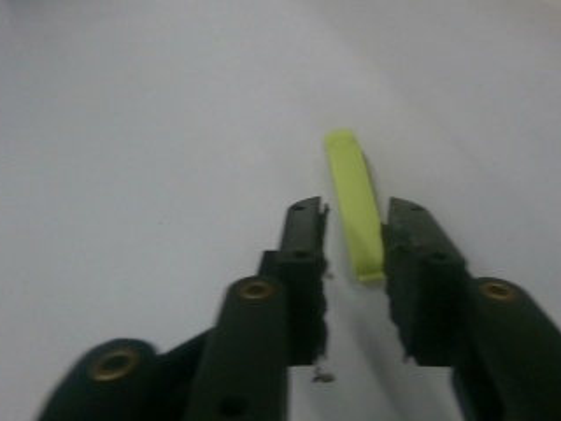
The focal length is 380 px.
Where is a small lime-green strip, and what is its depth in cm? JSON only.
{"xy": [356, 204], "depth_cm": 14.2}
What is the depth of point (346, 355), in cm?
12.8
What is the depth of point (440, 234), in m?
0.086
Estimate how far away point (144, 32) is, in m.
0.211
